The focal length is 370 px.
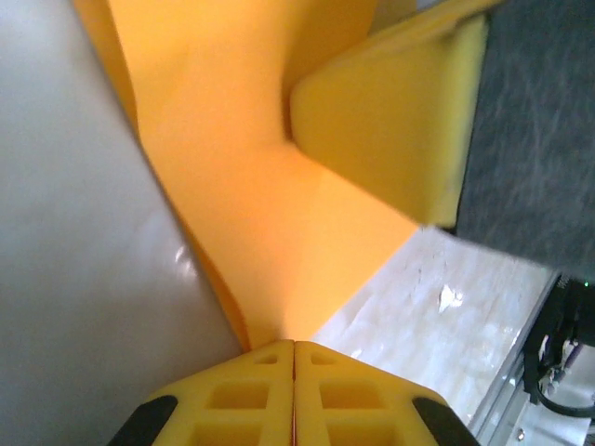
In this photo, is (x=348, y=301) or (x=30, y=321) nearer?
(x=30, y=321)

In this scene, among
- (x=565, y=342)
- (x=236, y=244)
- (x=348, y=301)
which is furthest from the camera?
(x=565, y=342)

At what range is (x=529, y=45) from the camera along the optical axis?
0.167 feet

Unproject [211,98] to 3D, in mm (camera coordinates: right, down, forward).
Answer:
(-15, -24, 70)

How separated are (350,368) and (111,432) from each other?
47 mm

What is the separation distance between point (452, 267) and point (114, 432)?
142mm

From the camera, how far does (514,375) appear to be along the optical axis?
267mm

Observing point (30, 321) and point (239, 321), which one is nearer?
point (30, 321)

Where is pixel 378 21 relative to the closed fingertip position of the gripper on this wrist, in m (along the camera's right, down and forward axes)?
(0.023, -0.090, 0.006)

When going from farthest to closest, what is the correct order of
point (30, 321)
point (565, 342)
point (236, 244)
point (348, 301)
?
1. point (565, 342)
2. point (348, 301)
3. point (236, 244)
4. point (30, 321)

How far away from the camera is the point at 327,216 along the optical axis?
0.324 feet

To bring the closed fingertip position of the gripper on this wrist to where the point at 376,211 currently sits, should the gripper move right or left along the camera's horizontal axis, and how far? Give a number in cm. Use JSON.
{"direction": "right", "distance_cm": 2.5}

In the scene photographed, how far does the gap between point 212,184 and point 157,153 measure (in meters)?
0.01

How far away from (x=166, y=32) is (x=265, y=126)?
26 millimetres

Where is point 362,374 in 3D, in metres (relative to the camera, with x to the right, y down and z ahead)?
(0.014, 0.029, 0.072)

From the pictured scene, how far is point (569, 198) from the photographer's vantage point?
0.200 feet

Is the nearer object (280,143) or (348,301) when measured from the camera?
(280,143)

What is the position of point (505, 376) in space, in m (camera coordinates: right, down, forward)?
(0.147, 0.104, 0.249)

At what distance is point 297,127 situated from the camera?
3.18 inches

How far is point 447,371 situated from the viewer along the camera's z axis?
0.18 m

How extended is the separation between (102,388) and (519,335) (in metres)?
0.28

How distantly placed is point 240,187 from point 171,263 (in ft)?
0.07

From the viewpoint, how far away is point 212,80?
0.227 feet

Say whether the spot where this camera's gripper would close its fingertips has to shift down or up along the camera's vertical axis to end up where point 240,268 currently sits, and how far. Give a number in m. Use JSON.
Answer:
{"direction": "up", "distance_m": 0.025}

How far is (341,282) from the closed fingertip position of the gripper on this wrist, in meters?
0.03

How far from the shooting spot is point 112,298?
6.4 centimetres

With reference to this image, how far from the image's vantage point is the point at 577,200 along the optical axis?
0.200ft
